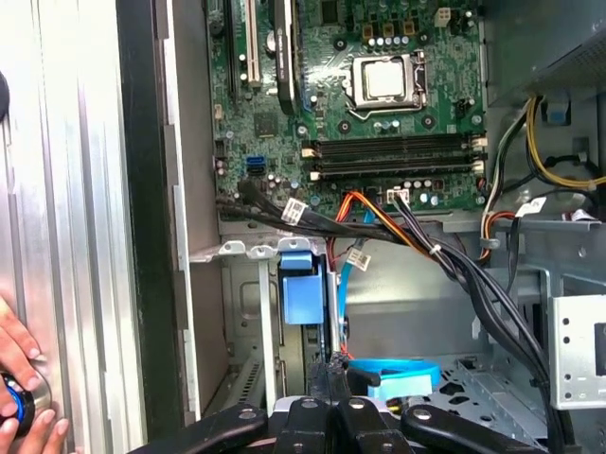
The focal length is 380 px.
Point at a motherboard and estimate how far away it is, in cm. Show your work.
Pixel: (342, 96)
Edges: (213, 107), (483, 107)
Size in the image = 483 − 213 = 270 px
Physical size ≈ 24.8 cm
Distance = focal length × physical size / size in the image = 380 × 24.8 / 270 = 34.9 cm
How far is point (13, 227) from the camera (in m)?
0.376
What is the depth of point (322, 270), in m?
0.215
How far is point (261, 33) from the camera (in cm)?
34.1
